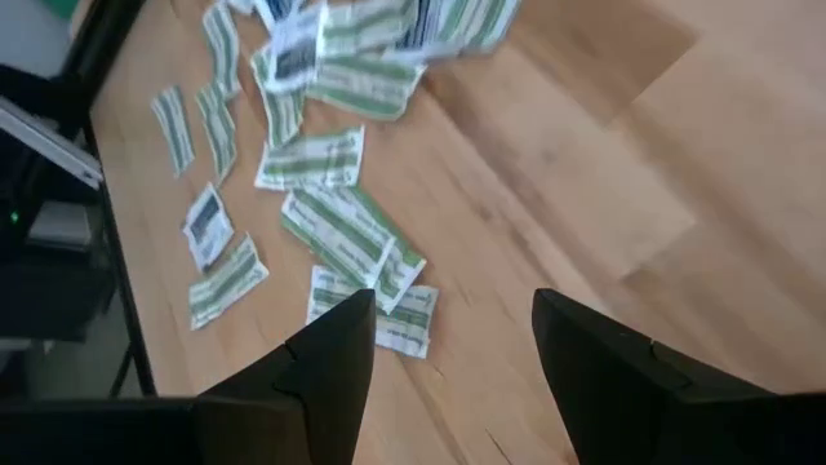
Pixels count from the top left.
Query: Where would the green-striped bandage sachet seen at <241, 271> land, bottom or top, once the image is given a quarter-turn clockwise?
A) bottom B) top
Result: B
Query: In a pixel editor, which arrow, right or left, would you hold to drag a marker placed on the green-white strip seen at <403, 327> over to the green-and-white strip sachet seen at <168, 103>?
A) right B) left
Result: B
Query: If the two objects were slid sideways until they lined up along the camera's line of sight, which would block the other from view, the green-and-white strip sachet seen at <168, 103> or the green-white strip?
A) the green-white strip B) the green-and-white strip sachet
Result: A
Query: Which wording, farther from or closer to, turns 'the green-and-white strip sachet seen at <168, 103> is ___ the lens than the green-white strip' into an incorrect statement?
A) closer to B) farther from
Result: A
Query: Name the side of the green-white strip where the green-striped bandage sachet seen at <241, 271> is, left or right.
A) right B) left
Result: B
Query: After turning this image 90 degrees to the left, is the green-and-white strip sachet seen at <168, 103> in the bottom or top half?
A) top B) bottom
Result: B
